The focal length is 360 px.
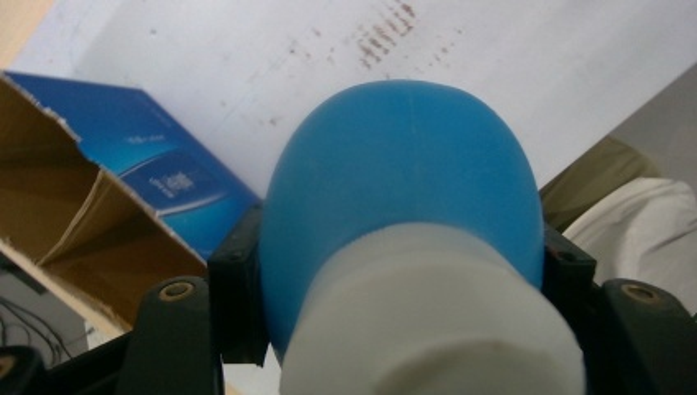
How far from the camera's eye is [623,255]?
44.4 centimetres

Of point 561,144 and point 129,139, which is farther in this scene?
point 561,144

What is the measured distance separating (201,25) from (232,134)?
11.6 centimetres

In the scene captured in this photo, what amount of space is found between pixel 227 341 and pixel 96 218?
0.260m

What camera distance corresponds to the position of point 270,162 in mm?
406

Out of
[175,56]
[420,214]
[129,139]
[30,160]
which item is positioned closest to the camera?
[420,214]

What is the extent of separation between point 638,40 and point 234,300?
1.496 ft

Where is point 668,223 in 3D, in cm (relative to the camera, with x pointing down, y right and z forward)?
(3.1, 39.8, 44.2)

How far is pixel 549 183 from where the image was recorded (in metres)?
0.519

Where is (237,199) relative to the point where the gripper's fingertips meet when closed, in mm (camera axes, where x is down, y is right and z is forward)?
(-6, -126, 259)

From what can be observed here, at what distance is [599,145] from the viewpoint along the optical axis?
492 mm

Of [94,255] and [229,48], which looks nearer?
[94,255]

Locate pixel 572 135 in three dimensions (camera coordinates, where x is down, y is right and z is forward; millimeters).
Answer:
(-67, 242, 383)

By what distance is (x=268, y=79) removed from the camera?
0.385 meters

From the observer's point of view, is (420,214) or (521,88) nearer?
(420,214)

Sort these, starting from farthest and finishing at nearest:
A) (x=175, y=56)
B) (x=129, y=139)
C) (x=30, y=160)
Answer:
(x=175, y=56) → (x=30, y=160) → (x=129, y=139)

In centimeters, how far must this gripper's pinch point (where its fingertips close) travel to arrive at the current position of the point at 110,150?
24.7

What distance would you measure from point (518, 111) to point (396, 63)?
13.9 centimetres

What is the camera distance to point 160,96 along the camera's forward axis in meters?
0.395

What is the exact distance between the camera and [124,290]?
304 mm

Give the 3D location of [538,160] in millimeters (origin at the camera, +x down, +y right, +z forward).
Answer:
(-41, 208, 391)

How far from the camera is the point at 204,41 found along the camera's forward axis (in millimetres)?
379

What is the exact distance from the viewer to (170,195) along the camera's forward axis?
0.931 feet

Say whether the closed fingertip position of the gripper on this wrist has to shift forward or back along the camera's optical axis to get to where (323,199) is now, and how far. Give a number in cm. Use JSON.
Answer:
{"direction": "back", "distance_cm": 2.5}

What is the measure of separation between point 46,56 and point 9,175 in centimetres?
16.7

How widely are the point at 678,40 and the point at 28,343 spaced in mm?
1877

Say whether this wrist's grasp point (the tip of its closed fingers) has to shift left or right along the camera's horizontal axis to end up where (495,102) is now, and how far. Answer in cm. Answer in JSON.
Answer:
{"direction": "right", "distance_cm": 14.7}
